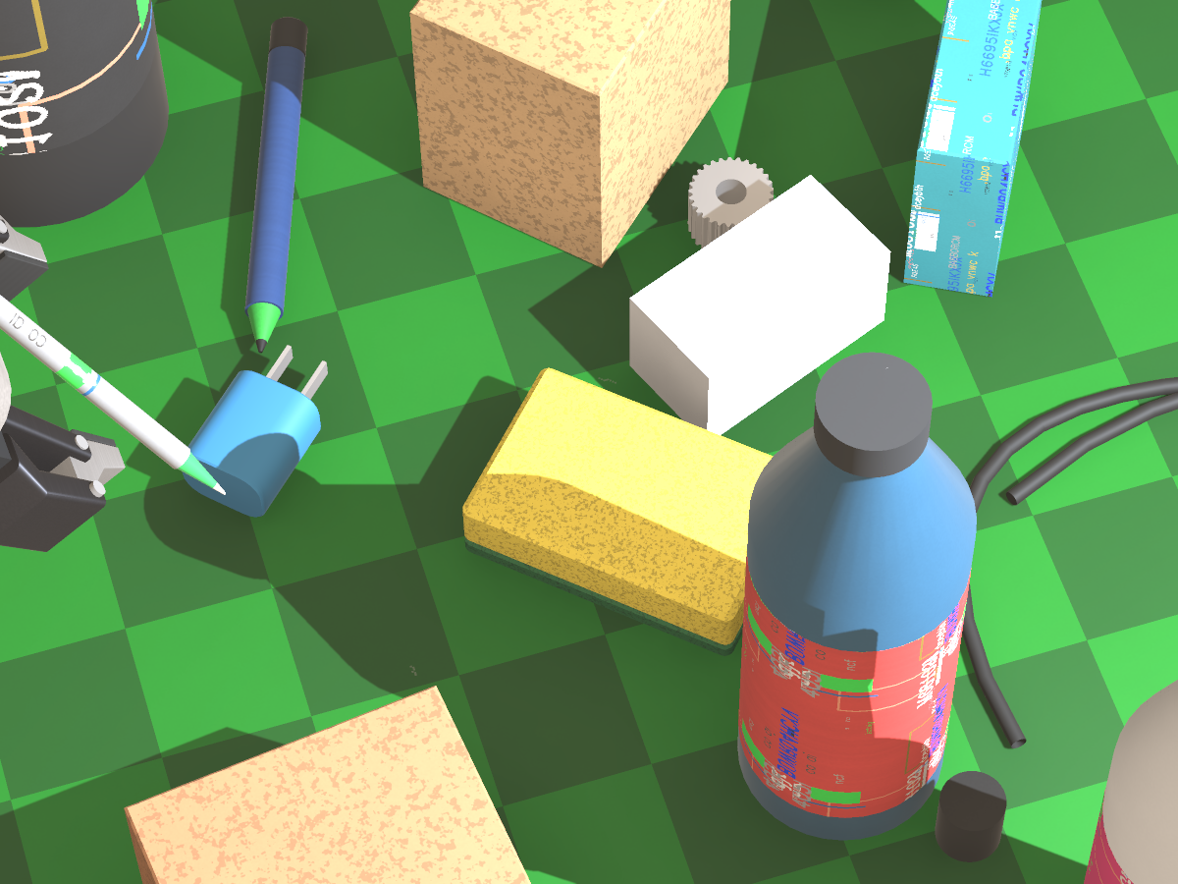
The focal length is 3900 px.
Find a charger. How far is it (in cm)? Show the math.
Pixel: (256, 437)
Edges: (220, 399), (303, 454)
Apparent span = √((303 - 220)² + (454 - 399)²) = 100 px
Physical span ≈ 3.1 cm
Depth = focal length · physical span / apparent span = 3900 · 3.1 / 100 = 120.9 cm
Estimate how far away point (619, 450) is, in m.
1.188
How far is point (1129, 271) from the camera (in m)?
1.251
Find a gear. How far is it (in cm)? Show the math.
Pixel: (724, 197)
Edges: (688, 216), (758, 169)
Apparent span = √((758 - 688)² + (216 - 169)²) = 84 px
Physical span ≈ 2.7 cm
Depth = focal length · physical span / apparent span = 3900 · 2.7 / 84 = 125.4 cm
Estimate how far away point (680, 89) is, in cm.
124.7
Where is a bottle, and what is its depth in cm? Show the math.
Pixel: (854, 607)
Edges: (745, 586), (965, 606)
Apparent span = √((965 - 745)² + (606 - 586)²) = 221 px
Physical span ≈ 6.0 cm
Depth = focal length · physical span / apparent span = 3900 · 6.0 / 221 = 105.9 cm
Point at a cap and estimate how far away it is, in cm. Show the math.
Pixel: (970, 816)
Edges: (963, 860), (977, 772)
Apparent span = √((977 - 963)² + (860 - 772)²) = 89 px
Physical span ≈ 2.7 cm
Depth = focal length · physical span / apparent span = 3900 · 2.7 / 89 = 118.3 cm
